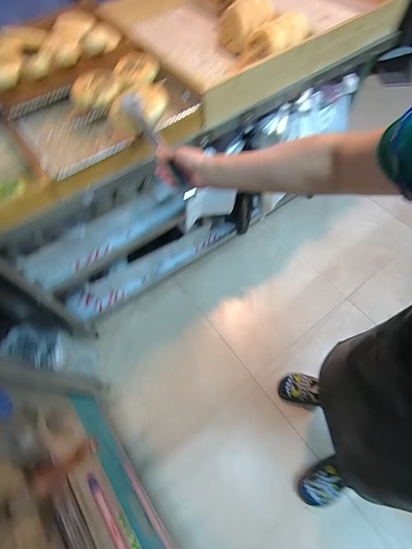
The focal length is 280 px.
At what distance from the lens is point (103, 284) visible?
1156 millimetres

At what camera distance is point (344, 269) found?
56.71 inches

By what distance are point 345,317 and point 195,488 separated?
0.963m

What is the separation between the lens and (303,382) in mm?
1134

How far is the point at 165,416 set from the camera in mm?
1152

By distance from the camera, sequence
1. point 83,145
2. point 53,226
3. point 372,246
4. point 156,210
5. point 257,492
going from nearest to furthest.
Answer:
point 83,145, point 53,226, point 156,210, point 257,492, point 372,246

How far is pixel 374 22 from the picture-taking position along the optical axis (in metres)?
0.860

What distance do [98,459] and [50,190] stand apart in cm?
70.2

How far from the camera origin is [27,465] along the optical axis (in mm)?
533

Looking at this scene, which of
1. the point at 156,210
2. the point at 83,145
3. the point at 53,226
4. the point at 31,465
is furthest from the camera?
the point at 156,210

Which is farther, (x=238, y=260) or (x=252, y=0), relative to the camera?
(x=238, y=260)

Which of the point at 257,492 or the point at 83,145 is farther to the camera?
the point at 257,492

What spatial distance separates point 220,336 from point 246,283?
0.408 m

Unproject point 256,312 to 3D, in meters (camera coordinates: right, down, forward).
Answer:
(0.246, 0.187, 1.350)

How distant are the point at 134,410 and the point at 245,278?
2.848 feet

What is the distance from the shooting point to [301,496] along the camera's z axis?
1.005 m

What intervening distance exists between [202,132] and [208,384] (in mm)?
980

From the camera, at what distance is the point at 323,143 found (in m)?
0.367

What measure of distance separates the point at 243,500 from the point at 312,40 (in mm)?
1539

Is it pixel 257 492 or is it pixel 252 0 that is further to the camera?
pixel 257 492

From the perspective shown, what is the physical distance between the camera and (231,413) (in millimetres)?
1176

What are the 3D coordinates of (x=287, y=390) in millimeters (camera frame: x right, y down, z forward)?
(330, 472, 1124)

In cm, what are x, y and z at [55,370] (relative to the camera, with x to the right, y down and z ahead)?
(-54.2, 34.6, 100.1)
